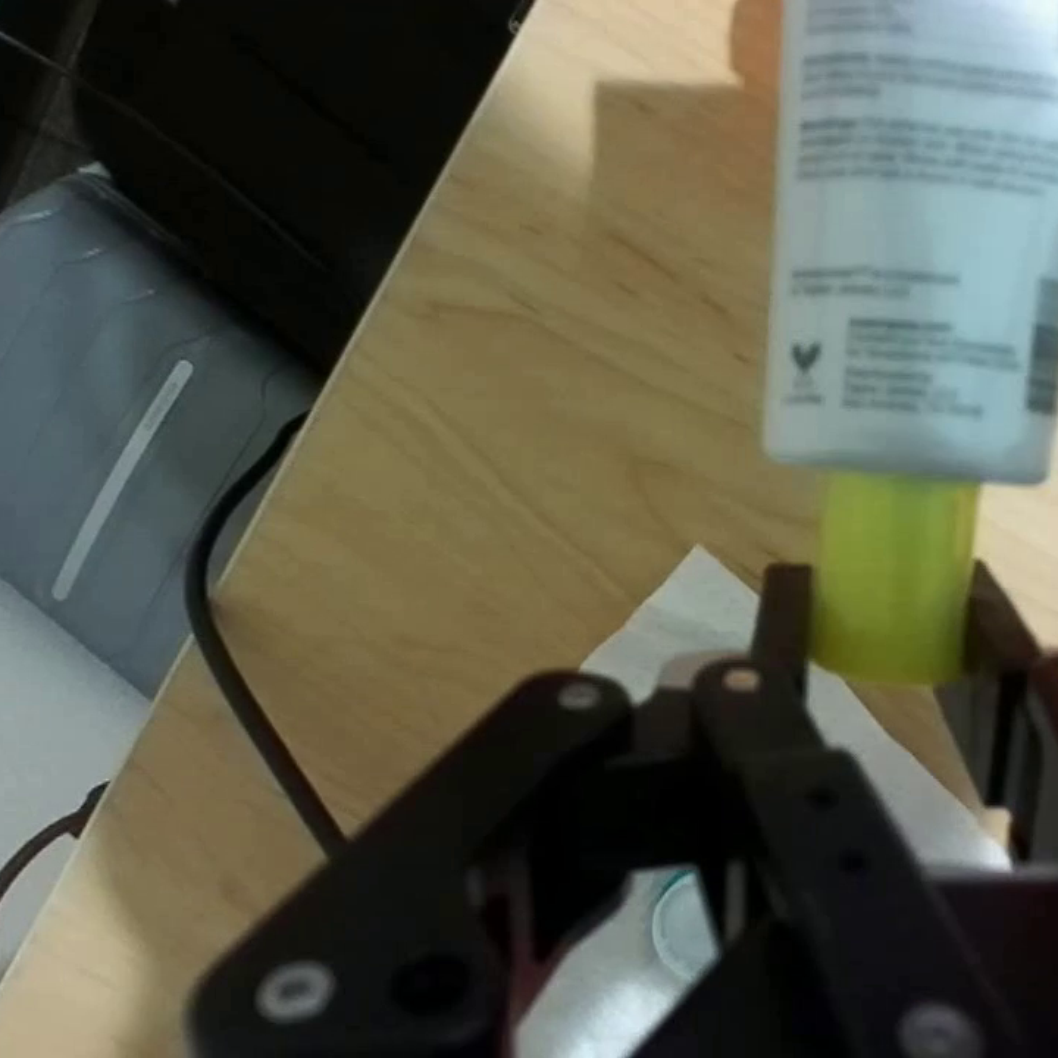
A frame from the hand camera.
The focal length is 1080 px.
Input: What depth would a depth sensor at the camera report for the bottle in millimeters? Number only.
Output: 138
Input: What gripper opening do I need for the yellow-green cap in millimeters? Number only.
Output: 22
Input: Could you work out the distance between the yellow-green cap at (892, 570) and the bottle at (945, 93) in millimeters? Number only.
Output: 64
